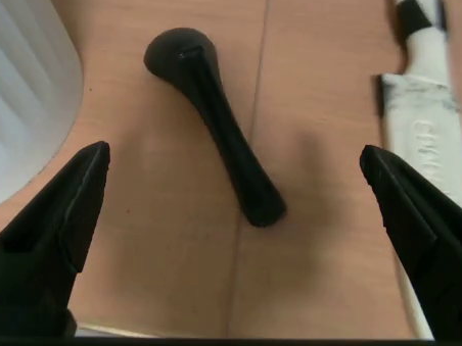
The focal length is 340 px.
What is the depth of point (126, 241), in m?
0.190
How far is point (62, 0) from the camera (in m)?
0.266
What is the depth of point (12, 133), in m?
0.161
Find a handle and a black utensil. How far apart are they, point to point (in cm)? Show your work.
Handle: pixel (420, 3), depth ~ 28.2 cm
Black utensil: pixel (181, 53), depth ~ 22.1 cm
Difference in the image plane ~ 20.7 cm
Depth difference = 28.2 - 22.1 = 6.1 cm
Total distance = sqrt(difference in the image plane**2 + depth difference**2) = sqrt(20.7**2 + 6.1**2) = 21.6 cm
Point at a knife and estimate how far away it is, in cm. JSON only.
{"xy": [422, 117], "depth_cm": 23.0}
